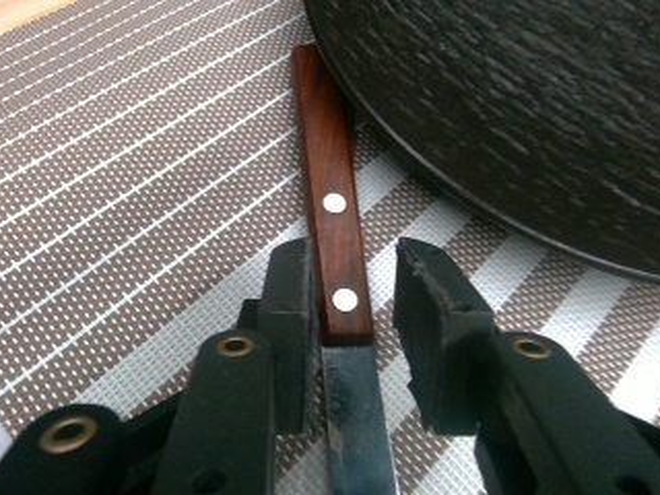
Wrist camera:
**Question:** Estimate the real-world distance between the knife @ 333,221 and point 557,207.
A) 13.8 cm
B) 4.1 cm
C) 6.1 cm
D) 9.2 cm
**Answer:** C)

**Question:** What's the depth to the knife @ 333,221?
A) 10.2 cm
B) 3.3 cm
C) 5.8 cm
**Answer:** A)

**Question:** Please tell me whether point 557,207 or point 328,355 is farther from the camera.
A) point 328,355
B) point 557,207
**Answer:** B)

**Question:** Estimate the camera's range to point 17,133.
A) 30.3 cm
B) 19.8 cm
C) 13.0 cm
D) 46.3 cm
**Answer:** C)

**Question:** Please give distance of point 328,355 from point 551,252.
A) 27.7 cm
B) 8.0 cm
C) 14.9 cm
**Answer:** B)

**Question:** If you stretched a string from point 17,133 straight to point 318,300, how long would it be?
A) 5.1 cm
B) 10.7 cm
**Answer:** B)

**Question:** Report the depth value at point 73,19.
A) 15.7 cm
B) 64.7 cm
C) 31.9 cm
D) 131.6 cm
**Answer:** A)

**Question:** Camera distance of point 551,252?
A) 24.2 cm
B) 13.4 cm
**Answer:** B)

